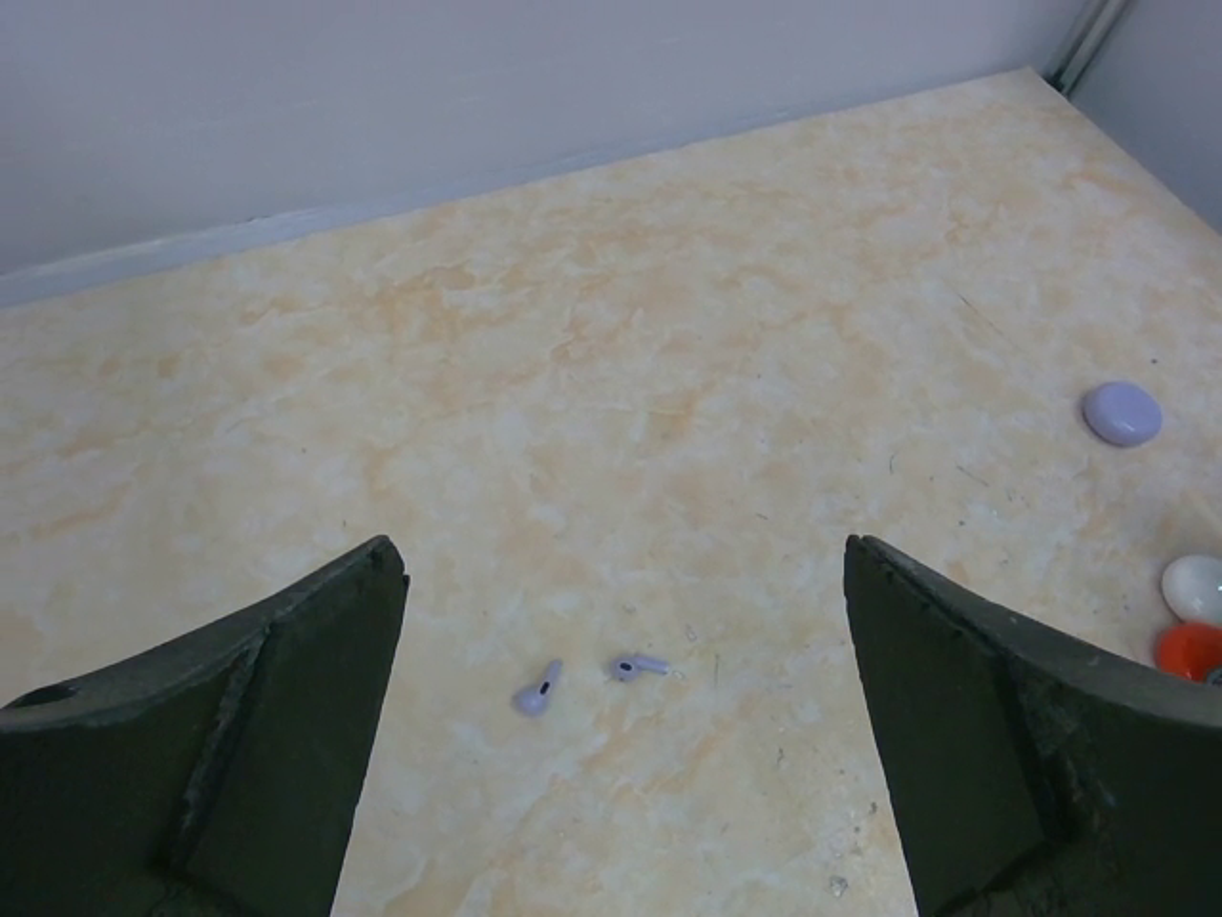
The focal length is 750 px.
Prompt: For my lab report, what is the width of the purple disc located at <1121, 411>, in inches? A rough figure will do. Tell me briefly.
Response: The purple disc located at <1121, 411> is roughly 2 in across.

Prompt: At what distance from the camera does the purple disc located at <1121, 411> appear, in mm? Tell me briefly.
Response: The distance from the camera to the purple disc located at <1121, 411> is 515 mm.

